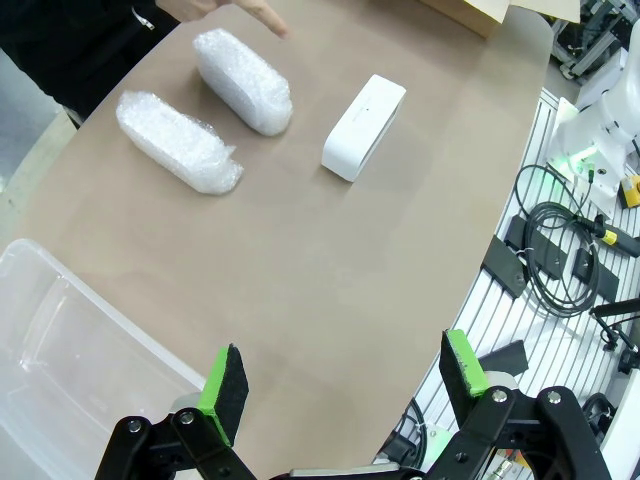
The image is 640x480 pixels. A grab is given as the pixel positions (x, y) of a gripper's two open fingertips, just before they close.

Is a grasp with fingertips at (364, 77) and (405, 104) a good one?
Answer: No

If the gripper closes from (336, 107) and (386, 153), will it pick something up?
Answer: Yes

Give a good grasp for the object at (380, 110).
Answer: [[340, 113], [387, 139]]

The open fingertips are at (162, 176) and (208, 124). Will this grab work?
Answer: Yes

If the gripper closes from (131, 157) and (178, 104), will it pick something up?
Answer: Yes

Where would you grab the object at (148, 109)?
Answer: [[152, 170], [186, 110]]

